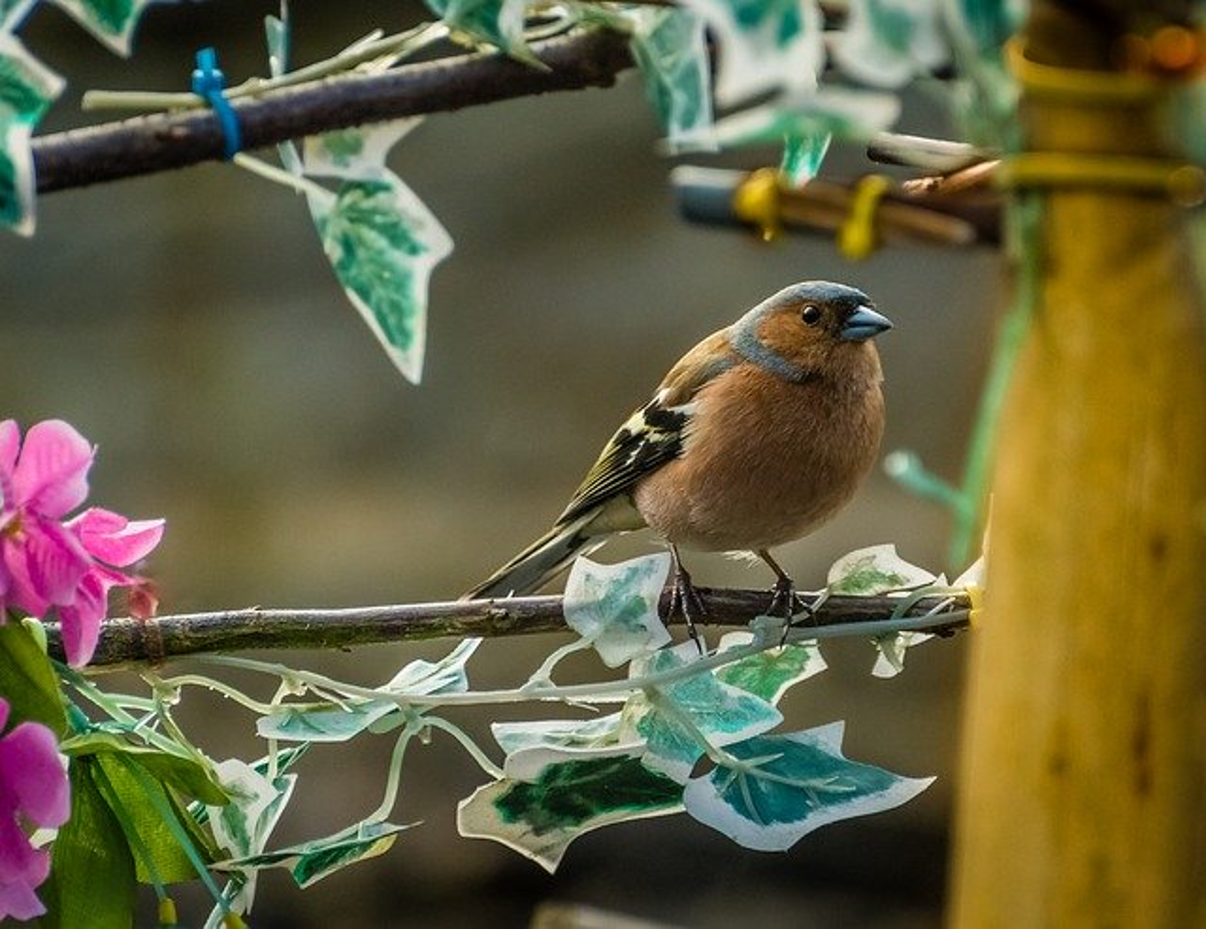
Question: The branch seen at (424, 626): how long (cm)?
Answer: 27.0

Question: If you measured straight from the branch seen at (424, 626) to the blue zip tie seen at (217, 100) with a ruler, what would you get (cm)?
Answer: 18.6

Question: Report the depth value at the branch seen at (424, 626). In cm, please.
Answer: 82.8

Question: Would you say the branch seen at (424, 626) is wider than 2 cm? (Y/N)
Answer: N.

